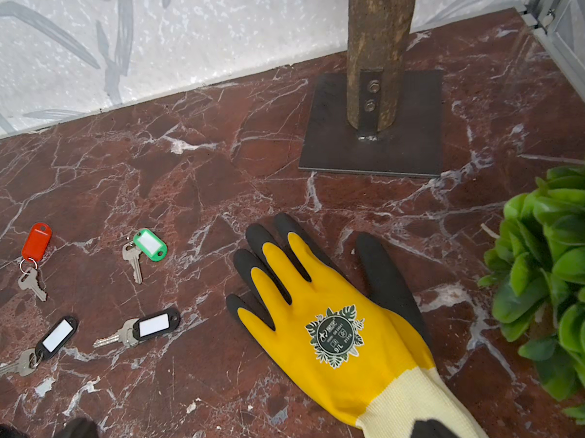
On the horizontal interval spanning the centers of the red-tagged key seen at (41, 233) and the green-tagged key seen at (148, 241), which end, right or left, is the green-tagged key seen at (148, 241) at?
Right
Assuming they are the same real size, which would fill less of this camera's frame, the yellow glove or the red-tagged key seen at (41, 233)?
The red-tagged key
From the wrist camera's view, which side of the yellow glove faces toward the gripper: left or right?
Left
Is the x-value of the yellow glove larger than that of the silver key seen at (28, 282) in the image?
Yes
If the green-tagged key seen at (148, 241) is dragged toward the red-tagged key seen at (41, 233), which side of the green-tagged key seen at (148, 241) trails, right or left?
Right
If the arm drove the camera straight at either of the yellow glove or the red-tagged key seen at (41, 233) at the same speed, which would leave less time to stop before impact?
The yellow glove
